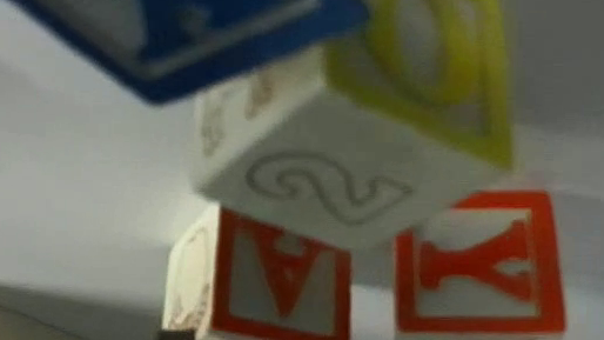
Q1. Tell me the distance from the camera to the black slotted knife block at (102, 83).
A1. The camera can't see the black slotted knife block from here.

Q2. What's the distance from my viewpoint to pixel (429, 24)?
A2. From the look of it, pixel (429, 24) is 110 mm from the camera.

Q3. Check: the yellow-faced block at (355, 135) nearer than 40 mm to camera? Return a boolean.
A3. false

